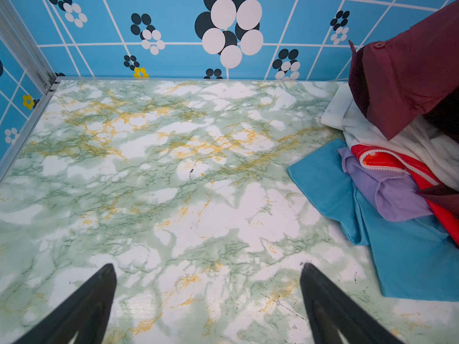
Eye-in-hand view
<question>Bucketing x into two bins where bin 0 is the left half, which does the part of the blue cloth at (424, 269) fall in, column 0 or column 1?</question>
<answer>column 1</answer>
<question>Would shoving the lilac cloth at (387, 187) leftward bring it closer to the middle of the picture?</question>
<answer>yes</answer>
